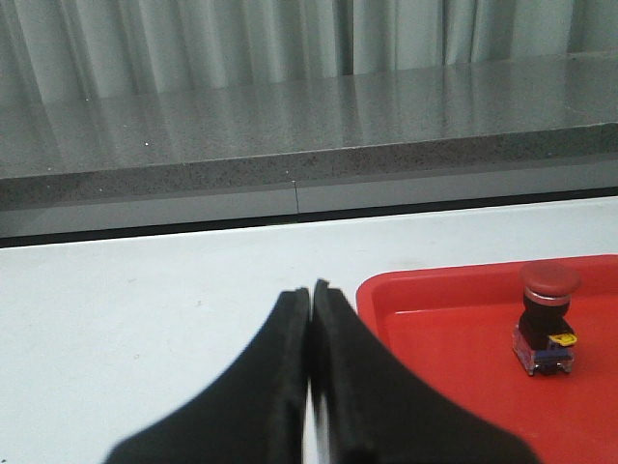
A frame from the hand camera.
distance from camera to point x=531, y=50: 113 cm
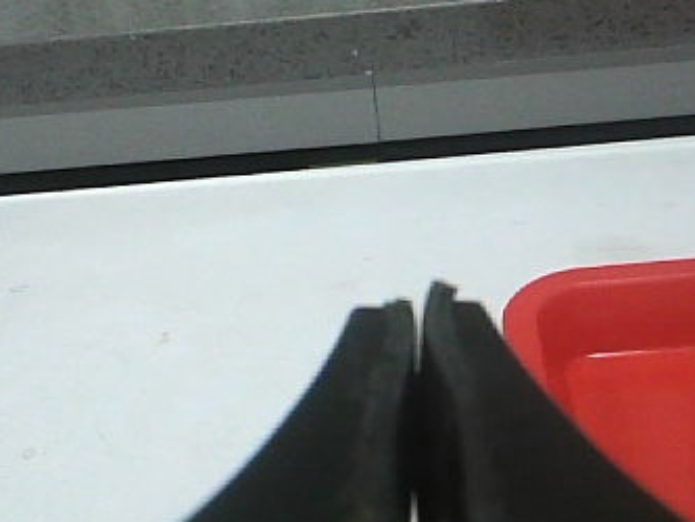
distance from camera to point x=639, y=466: 38 cm
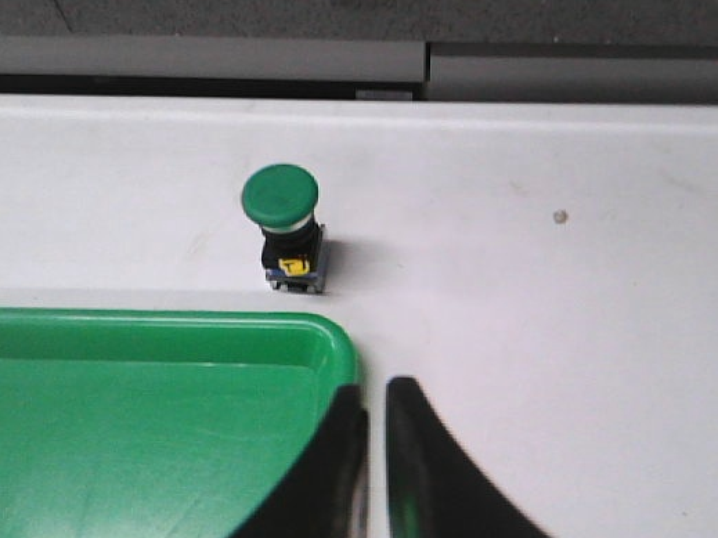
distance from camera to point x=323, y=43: 42 cm
